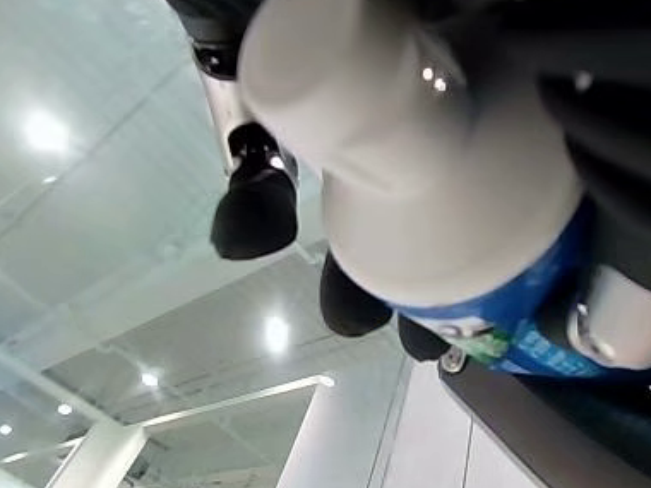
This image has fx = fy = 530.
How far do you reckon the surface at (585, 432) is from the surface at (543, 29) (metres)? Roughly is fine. Roughly 0.10 m in a straight line.
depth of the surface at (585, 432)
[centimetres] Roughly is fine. Estimated at 12 cm.
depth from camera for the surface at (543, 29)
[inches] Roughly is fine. 2 in from the camera.
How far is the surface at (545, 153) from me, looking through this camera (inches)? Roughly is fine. Estimated at 3 in.
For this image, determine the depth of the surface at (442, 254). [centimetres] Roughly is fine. 9 cm, roughly.
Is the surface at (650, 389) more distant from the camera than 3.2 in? Yes.
